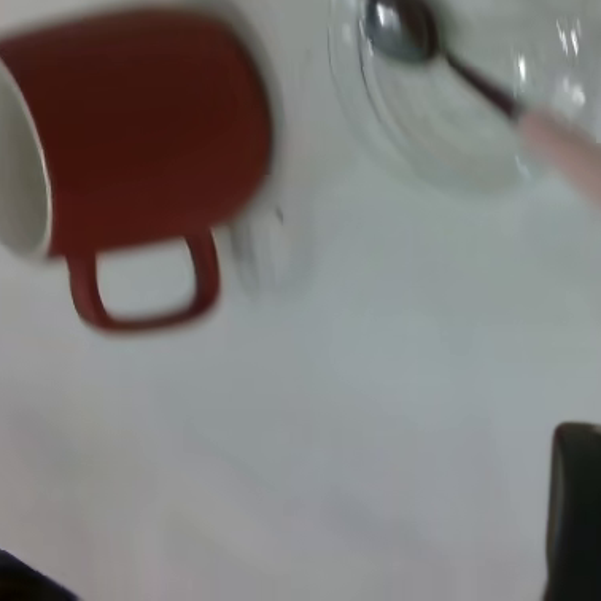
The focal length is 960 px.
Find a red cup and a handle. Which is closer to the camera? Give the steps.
Red cup: at (115, 131), depth ≈ 31.4 cm
Handle: at (91, 307), depth ≈ 35.0 cm
Depths: 31.4 < 35.0
Closer: red cup
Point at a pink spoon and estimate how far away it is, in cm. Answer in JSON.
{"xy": [387, 19], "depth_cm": 30.1}
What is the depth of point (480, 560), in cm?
35.2
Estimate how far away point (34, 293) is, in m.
0.58
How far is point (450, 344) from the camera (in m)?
0.33
